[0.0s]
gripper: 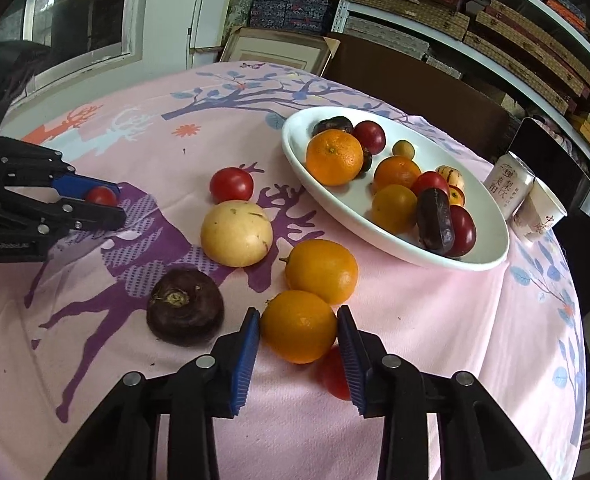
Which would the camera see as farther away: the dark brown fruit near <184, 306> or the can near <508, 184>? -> can
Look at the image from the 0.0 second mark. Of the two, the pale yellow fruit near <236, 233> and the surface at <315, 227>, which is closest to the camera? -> pale yellow fruit near <236, 233>
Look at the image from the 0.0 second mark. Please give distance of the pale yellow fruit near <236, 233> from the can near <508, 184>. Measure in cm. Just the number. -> 33.7
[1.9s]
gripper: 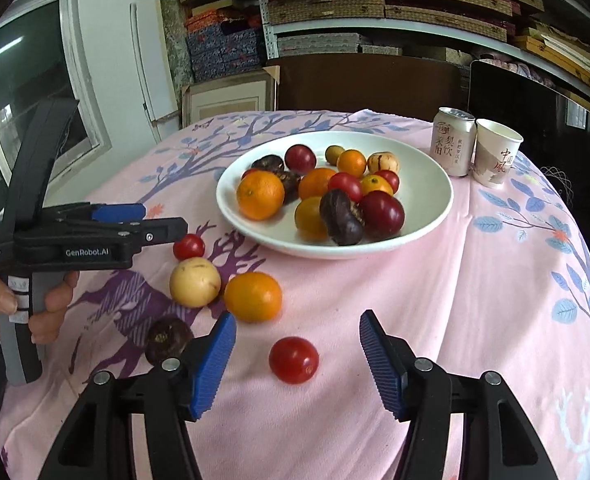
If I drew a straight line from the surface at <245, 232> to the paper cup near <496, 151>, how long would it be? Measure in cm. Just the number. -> 31.5
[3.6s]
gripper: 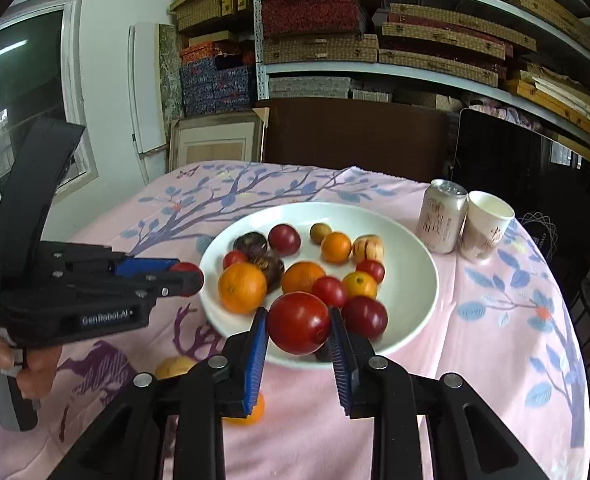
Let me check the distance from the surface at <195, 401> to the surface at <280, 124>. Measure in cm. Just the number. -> 121.1
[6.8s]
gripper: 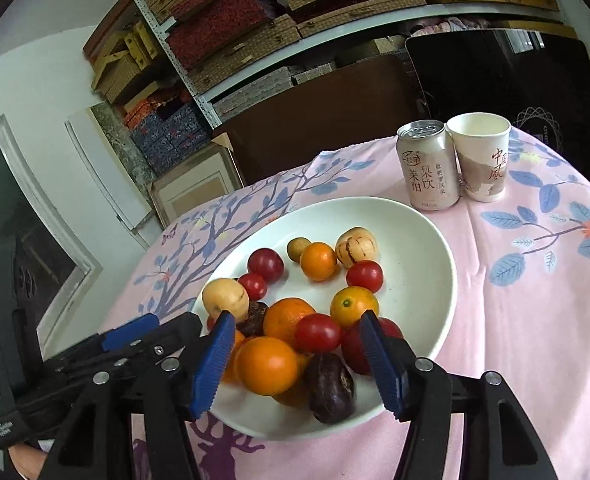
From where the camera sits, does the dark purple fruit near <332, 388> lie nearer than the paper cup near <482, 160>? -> yes
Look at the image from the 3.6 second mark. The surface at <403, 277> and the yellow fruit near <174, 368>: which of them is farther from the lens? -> surface at <403, 277>
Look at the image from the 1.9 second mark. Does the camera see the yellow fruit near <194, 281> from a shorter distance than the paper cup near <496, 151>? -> yes
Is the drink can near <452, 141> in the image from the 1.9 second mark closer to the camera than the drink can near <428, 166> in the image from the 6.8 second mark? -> no
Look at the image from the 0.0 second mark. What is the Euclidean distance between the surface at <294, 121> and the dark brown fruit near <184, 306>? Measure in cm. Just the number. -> 19.9
